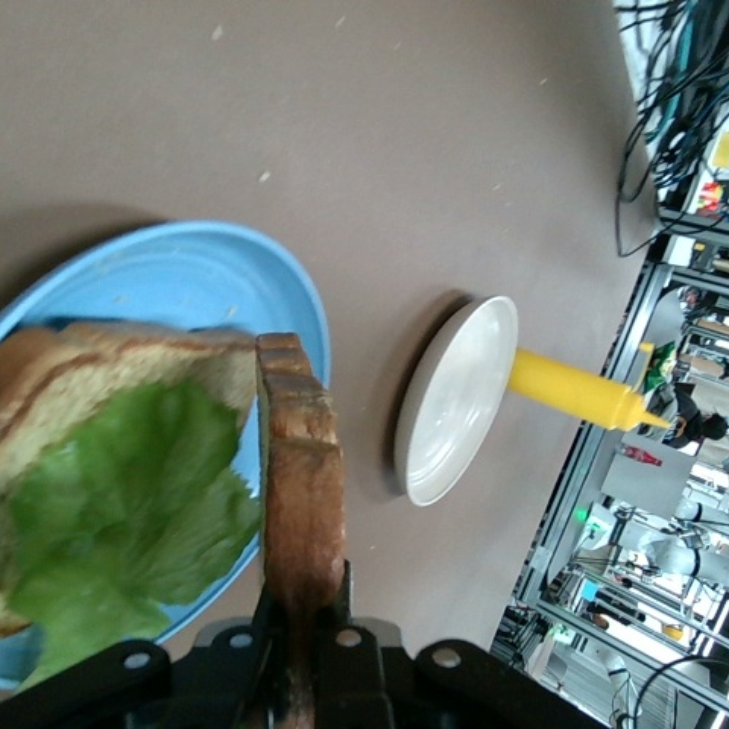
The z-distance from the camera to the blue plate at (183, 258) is 23 centimeters.
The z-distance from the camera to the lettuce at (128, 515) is 22 centimeters.
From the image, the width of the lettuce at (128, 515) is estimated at 9 centimeters.
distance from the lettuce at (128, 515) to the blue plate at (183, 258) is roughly 10 centimeters
